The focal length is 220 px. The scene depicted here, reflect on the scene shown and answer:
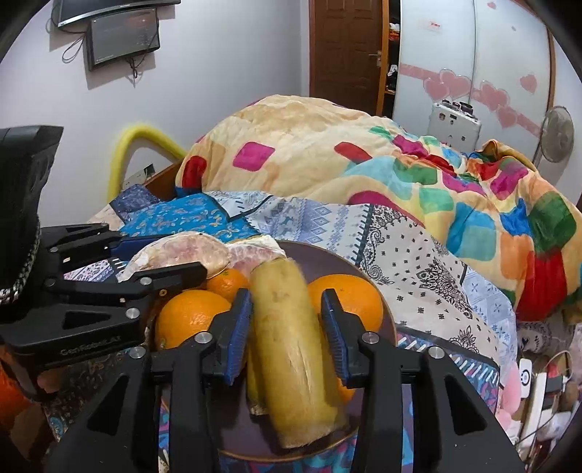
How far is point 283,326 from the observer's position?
0.10m

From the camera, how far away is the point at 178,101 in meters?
1.06

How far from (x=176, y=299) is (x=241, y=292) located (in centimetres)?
4.4

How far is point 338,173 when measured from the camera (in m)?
0.43

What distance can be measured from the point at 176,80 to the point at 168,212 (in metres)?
1.23

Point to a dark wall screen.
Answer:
[124,36]

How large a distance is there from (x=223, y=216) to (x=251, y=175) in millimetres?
141

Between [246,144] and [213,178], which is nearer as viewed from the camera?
[246,144]

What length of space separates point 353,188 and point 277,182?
15.6 centimetres

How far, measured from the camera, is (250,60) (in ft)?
4.53

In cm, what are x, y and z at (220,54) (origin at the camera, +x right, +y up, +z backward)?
(-44.6, 131.3, -112.2)

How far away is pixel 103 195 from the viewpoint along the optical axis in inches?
34.68

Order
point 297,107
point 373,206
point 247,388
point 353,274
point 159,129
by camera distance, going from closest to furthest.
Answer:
point 247,388, point 353,274, point 373,206, point 297,107, point 159,129

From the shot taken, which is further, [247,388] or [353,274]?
[353,274]

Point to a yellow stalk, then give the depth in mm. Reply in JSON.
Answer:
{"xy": [291, 346], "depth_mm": 98}

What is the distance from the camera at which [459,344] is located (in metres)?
0.14

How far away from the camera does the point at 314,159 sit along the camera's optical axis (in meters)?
0.45

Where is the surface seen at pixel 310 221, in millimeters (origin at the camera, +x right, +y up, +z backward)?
(43, 33, -362)

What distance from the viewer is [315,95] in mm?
2203
